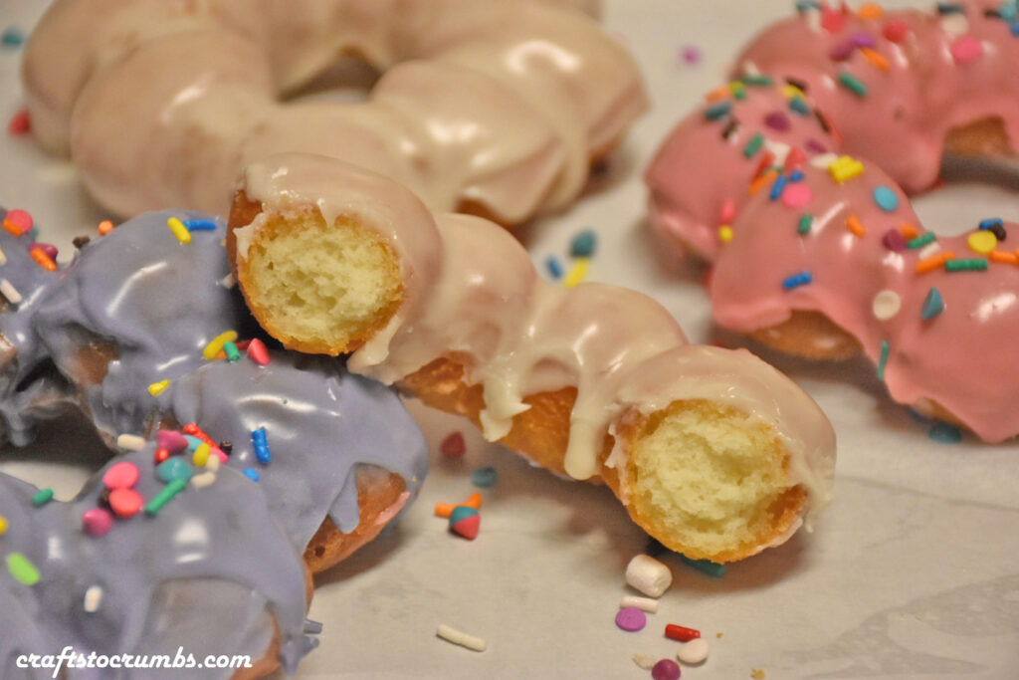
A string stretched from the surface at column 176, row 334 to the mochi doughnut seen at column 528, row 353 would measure 4 centimeters.
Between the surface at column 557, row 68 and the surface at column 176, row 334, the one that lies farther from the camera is the surface at column 557, row 68.
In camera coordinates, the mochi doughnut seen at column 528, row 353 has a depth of 22 centimeters.
